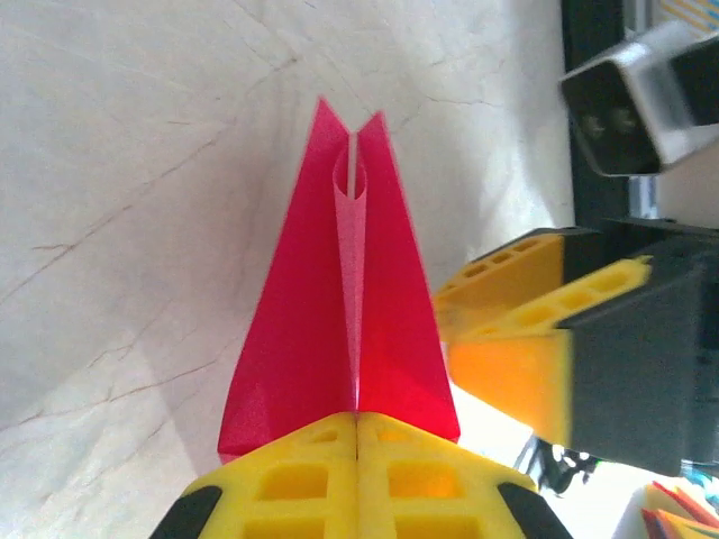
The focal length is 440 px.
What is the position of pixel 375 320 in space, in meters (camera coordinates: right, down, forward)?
(0.006, 0.013, 0.114)

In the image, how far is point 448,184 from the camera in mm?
232

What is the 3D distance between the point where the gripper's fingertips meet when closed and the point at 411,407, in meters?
0.025

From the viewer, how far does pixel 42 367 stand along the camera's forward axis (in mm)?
102

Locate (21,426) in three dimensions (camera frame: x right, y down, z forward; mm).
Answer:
(-76, 35, 100)

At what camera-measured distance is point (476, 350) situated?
0.130 m

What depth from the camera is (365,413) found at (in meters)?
0.088

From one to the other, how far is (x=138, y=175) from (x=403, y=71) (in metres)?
0.134

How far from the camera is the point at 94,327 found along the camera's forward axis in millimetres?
110

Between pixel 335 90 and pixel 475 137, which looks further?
pixel 475 137

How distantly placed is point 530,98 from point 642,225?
185 millimetres

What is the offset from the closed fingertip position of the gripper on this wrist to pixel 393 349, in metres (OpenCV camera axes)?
(0.010, -0.015, 0.021)

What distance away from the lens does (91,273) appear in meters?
0.109

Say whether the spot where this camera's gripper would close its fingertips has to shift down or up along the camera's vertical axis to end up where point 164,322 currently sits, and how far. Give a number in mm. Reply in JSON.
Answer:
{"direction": "up", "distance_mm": 21}

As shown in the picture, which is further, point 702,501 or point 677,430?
point 702,501

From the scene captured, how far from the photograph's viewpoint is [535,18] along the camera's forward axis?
1.030ft

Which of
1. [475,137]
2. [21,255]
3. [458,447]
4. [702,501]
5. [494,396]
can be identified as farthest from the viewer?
[702,501]

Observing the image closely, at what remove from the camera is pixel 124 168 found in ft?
0.376

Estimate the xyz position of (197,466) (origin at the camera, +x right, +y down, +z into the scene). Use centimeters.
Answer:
(-4.7, 5.9, 13.1)

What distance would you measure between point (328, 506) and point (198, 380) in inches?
3.31

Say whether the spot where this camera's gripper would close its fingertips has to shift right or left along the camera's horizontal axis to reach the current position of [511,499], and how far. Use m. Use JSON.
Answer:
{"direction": "right", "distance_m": 0.021}

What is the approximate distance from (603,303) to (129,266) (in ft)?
0.414

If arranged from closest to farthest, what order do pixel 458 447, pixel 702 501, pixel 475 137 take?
pixel 458 447 → pixel 475 137 → pixel 702 501

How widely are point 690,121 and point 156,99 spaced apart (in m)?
0.154

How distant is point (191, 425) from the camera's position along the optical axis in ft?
0.426

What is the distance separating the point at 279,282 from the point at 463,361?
2.43 inches
